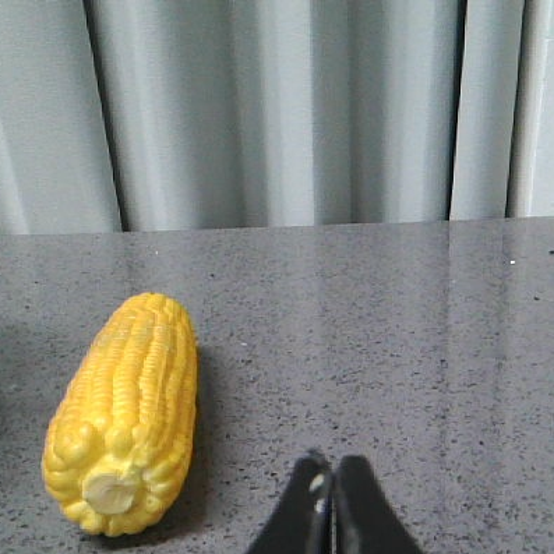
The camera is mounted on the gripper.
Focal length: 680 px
In which direction and by how much should the end effector translate sideways to align with the corn at pixel (x=123, y=410)? Tell me briefly.
Answer:
For the corn at pixel (x=123, y=410): 7.0 centimeters to the left.
